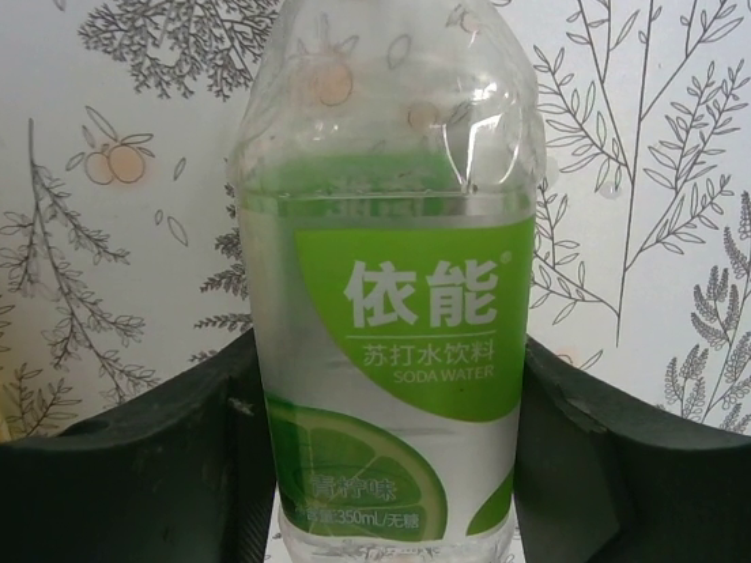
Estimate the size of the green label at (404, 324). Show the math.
Physical size ≈ 3.7 cm
Opposite edges: (329, 329), (526, 318)
Apparent size = √((526 − 329)² + (329 − 318)²) = 197 px
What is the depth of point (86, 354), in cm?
16.6
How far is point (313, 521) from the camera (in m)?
0.11
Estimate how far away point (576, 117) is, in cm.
13.8
